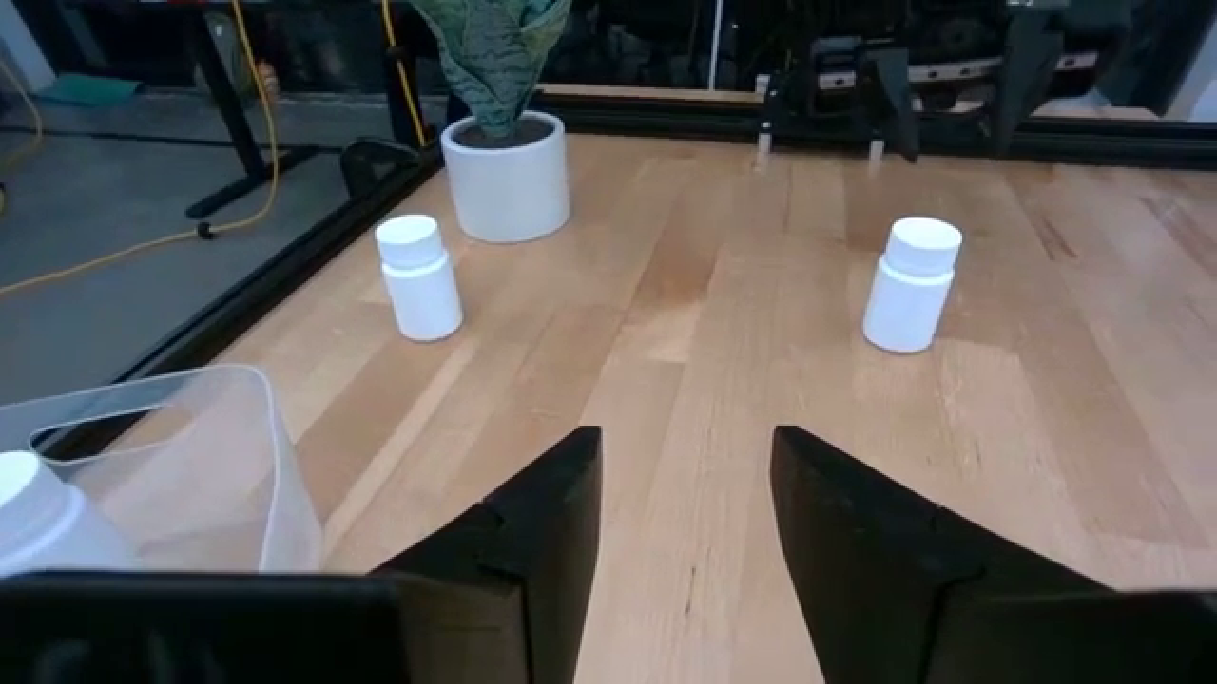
<question>Estimate the bottle cap seen at (407, 234)'s real width, not how big it looks in the image.
Options: 6.7 cm | 3.5 cm</question>
<answer>3.5 cm</answer>
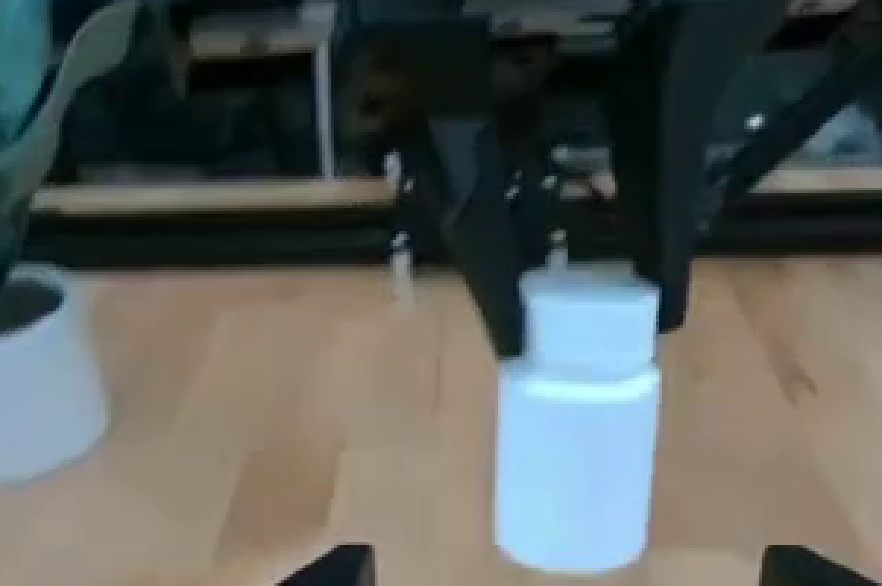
<question>Estimate the bottle seen at (578, 391)'s real width, not how big it looks in the image.
Options: 4.0 cm | 9.6 cm | 15.0 cm | 6.2 cm</question>
<answer>4.0 cm</answer>
